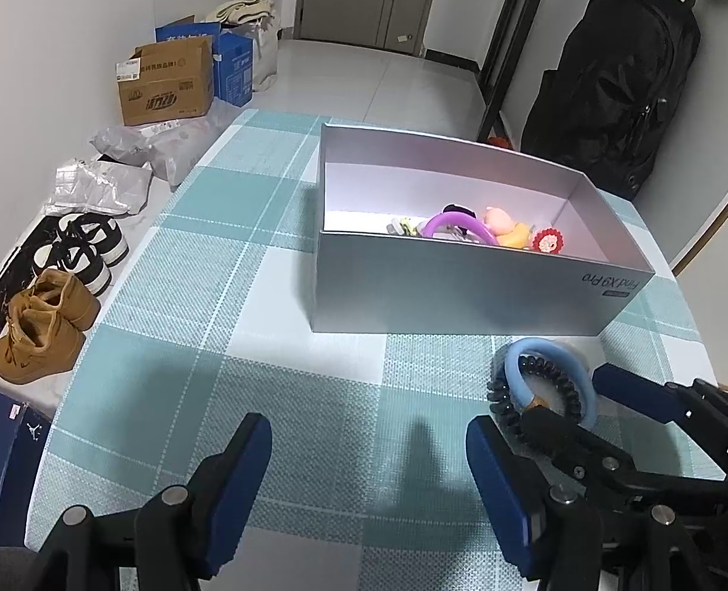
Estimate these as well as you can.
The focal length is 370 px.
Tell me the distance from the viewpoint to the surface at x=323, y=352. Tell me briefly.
About 16.8 cm from the camera.

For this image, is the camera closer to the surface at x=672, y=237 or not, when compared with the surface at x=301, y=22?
Yep.

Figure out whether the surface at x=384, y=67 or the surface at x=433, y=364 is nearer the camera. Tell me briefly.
Going with the surface at x=433, y=364.

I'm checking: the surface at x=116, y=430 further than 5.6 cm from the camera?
Yep.

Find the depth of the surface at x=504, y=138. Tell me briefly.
Somewhere near 119.1 cm.

